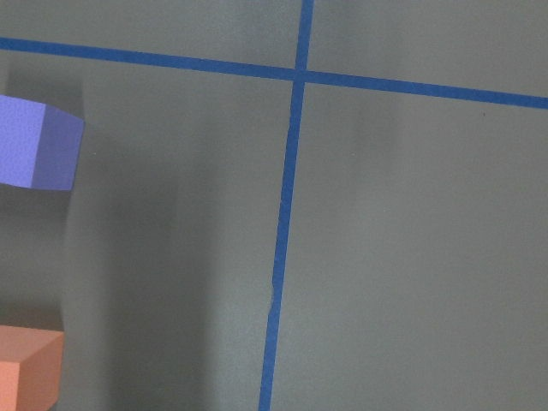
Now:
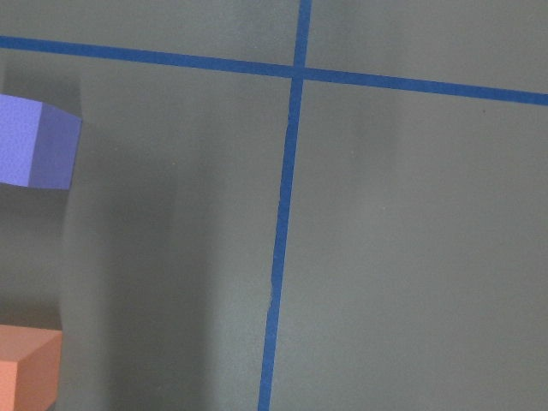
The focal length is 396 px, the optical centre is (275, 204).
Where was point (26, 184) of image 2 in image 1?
[29, 185]
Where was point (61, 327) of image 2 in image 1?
[62, 328]
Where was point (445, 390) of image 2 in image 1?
[445, 391]
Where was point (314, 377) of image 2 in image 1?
[315, 378]
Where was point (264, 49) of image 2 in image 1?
[265, 52]
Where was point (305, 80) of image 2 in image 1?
[306, 83]
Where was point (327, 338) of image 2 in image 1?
[327, 340]
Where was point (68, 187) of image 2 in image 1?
[70, 188]
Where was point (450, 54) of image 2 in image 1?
[451, 57]
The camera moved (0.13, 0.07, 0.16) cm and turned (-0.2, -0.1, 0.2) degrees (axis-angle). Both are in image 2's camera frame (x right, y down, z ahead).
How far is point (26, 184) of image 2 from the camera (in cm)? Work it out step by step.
Match in image 1: (29, 185)
Lens distortion: small
With the camera's turn undone = (29, 185) rotated by (0.2, 0.1, -0.2) degrees = (30, 184)
Parallax in x = 30 − 26 = 4 px, too small to triangulate
Depth by eye ≈ 27.6 cm
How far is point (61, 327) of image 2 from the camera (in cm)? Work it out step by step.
Match in image 1: (62, 328)
Lens distortion: small
With the camera's turn undone = (62, 328) rotated by (0.2, 0.1, -0.2) degrees = (64, 327)
Parallax in x = 64 − 61 = 3 px, too small to triangulate
Depth by eye ≈ 33.9 cm
